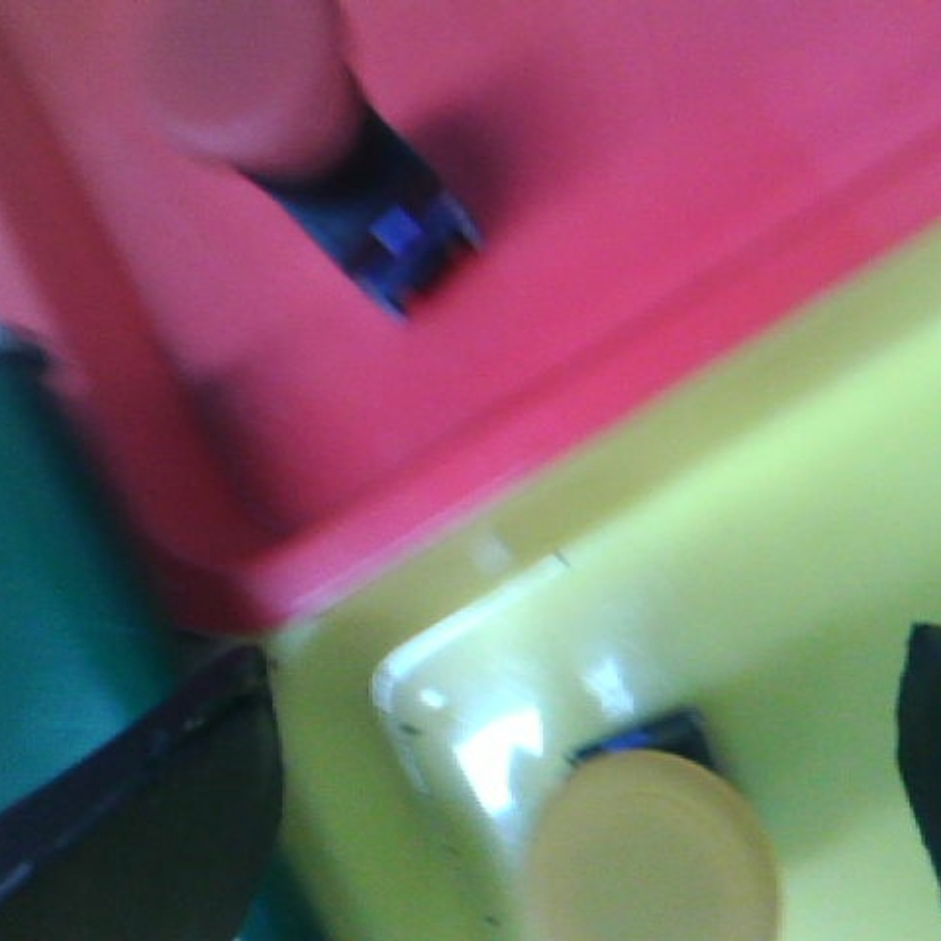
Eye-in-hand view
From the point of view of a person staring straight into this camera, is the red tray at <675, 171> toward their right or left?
left
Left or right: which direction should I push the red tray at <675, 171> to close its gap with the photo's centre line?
left
